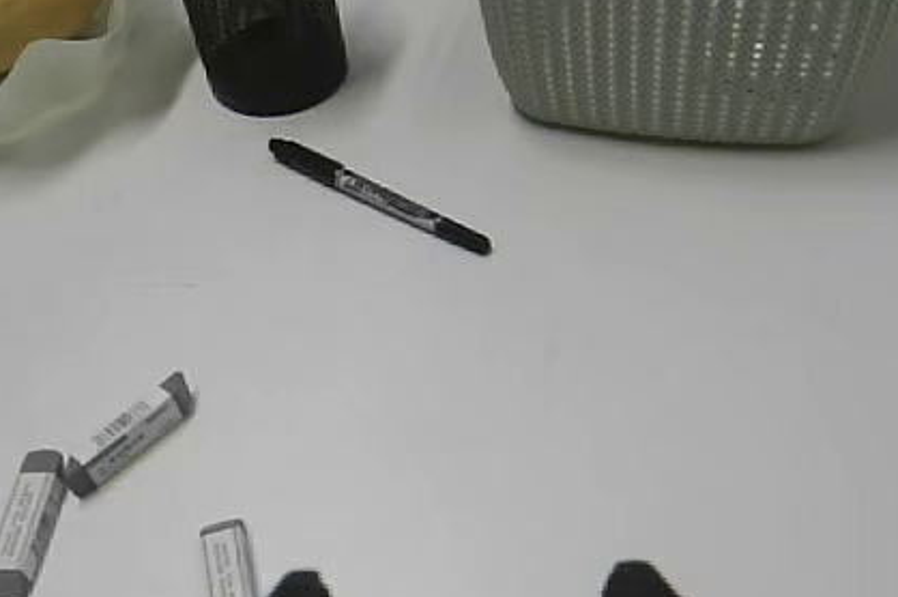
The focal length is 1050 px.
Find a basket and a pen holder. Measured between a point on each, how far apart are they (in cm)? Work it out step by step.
Basket: pixel (735, 50), depth ≈ 46.2 cm
Pen holder: pixel (263, 9), depth ≈ 51.4 cm
Difference in the image plane ≈ 22.0 cm
Depth difference = 51.4 − 46.2 = 5.2 cm
Straight-line distance = √(difference in the image plane² + depth difference²) = √(22.0² + 5.2²) = 22.6 cm
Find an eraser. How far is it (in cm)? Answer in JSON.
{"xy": [37, 492], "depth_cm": 40.8}
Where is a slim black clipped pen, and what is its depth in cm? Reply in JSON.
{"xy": [291, 153], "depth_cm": 52.6}
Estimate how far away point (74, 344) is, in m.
0.468
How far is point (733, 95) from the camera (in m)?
0.483
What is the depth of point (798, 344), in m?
0.435
